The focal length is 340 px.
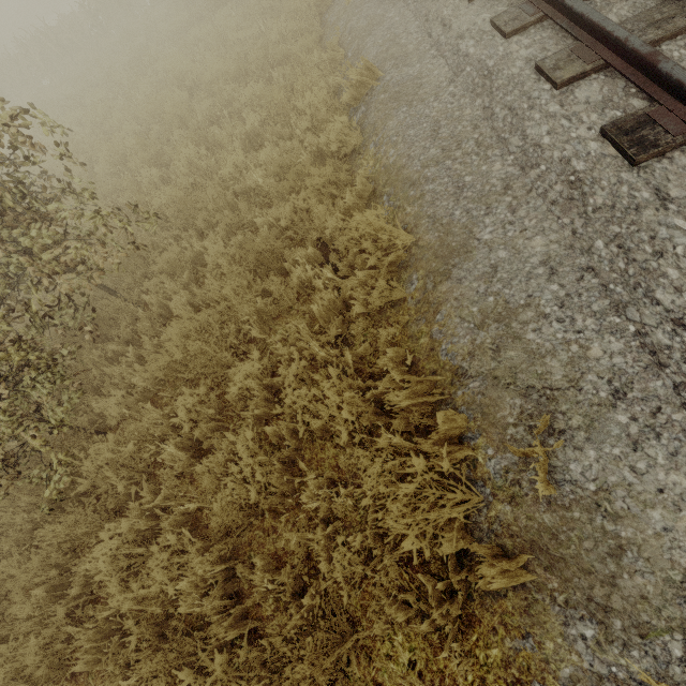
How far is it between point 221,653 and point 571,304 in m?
3.73

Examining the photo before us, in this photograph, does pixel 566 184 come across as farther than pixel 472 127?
No

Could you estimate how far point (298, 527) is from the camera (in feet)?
9.51

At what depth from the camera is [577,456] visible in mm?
2033

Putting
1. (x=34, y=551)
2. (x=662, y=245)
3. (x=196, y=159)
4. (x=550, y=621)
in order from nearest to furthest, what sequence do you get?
(x=550, y=621), (x=662, y=245), (x=34, y=551), (x=196, y=159)

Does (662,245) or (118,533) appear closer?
(662,245)

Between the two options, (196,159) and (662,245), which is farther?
(196,159)

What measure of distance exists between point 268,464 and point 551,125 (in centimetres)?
393

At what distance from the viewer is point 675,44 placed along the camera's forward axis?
292cm

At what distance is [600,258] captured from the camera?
2.45m

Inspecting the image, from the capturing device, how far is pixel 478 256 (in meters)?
2.89

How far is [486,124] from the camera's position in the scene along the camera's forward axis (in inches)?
140

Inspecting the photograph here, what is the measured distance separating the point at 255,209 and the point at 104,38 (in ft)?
50.0

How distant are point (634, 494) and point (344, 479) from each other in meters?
1.97

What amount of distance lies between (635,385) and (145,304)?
5904 mm

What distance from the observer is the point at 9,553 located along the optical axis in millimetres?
3812

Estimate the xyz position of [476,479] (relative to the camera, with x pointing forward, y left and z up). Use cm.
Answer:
(238, -93, -95)

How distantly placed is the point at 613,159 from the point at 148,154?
290 inches

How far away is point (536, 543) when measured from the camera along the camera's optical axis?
6.51 ft

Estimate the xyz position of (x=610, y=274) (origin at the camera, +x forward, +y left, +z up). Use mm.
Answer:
(2379, -1855, 472)

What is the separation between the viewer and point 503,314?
259cm

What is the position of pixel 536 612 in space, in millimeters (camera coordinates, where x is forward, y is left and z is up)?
(1915, -1080, -1505)

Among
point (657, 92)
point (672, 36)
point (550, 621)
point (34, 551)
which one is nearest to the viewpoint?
point (550, 621)
